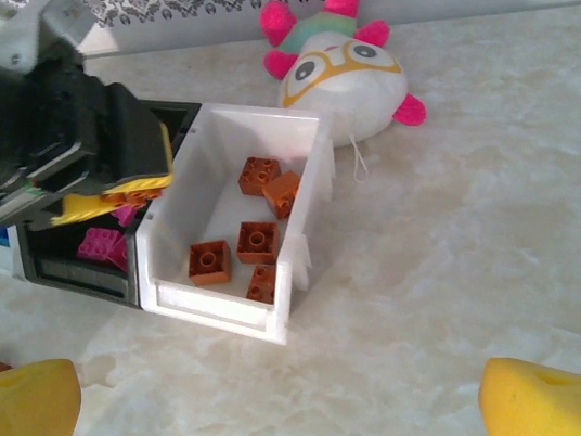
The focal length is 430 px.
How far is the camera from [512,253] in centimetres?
34.5

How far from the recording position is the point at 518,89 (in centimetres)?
43.9

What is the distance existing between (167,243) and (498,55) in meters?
0.402

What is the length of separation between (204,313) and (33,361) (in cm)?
16.9

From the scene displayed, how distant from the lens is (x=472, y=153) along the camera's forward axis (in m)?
0.404

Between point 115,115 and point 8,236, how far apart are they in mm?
240

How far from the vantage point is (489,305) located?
325 mm

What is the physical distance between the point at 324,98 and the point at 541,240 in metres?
0.213

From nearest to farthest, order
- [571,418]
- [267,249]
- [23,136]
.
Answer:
[571,418] < [23,136] < [267,249]

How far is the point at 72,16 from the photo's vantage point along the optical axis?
0.789 feet

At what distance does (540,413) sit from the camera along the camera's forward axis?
76 mm

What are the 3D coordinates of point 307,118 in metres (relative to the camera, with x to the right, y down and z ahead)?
(0.014, -0.082, 0.352)

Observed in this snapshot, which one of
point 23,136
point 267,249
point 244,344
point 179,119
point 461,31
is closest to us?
point 23,136

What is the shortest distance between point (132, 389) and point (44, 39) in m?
0.255

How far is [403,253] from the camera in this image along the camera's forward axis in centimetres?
35.9

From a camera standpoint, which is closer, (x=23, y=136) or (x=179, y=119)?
(x=23, y=136)

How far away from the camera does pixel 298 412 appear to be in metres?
0.304

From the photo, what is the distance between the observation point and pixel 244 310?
307 mm

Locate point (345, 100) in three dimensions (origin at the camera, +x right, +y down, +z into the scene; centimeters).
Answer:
(4.7, -10.1, 36.9)

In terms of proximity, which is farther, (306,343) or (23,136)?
(306,343)

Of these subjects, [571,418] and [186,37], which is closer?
[571,418]

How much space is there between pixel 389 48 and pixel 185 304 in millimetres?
378

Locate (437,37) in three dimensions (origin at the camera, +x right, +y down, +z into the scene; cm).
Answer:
(17.1, -21.1, 50.1)
